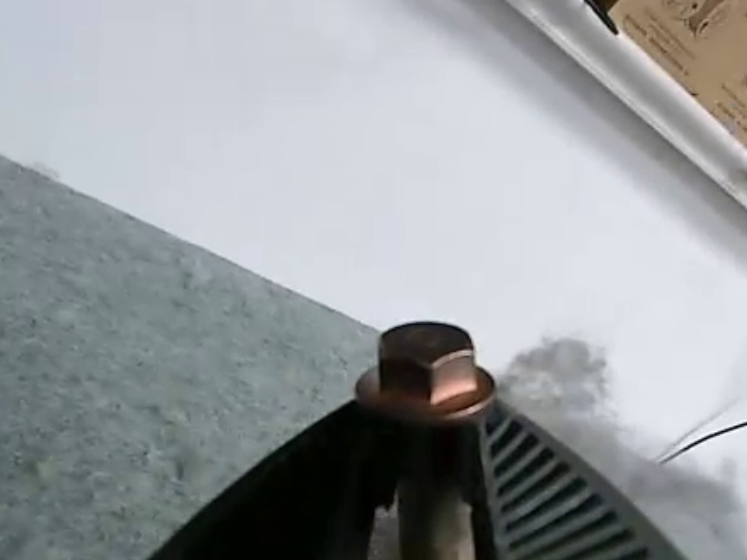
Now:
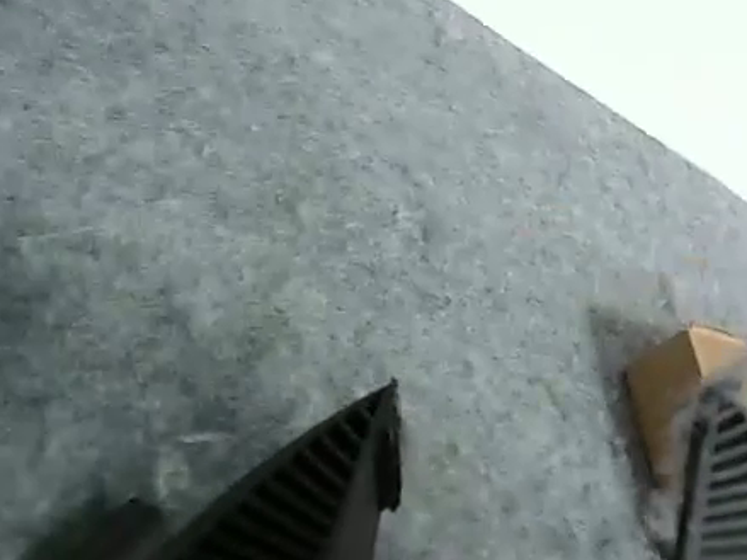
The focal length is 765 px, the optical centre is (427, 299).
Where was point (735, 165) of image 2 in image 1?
hidden
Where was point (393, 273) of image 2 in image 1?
[145, 514]
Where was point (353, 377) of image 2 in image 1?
out of view
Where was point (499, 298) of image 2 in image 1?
hidden
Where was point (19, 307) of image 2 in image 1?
out of view
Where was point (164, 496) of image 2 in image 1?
out of view
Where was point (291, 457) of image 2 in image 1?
on the gripper
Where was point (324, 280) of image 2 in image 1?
[69, 535]
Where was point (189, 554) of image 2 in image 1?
on the gripper
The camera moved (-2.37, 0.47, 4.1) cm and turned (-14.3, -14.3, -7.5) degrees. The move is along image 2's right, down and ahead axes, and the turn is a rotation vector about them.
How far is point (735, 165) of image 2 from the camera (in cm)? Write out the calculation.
In image 1: hidden, so can't triangulate
Depth ≈ 54.4 cm
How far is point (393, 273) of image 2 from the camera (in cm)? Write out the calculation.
In image 1: (145, 514)
Lens distortion: small
With the camera's turn undone = (145, 514) rotated by (14.3, 14.3, 7.5) degrees = (342, 288)
Disparity in x = 342 - 393 = -51 px
Pixels from centre = 342 - 427 = -85 px
Depth = (focal length · move right - pixels from centre · move ahead) / disparity = (765 · (-2.37) - (-85) · 4.1) / (-51) = (-1813.05 - (-348.5)) / (-51) = -1464.55 / (-51) = 28.7 cm
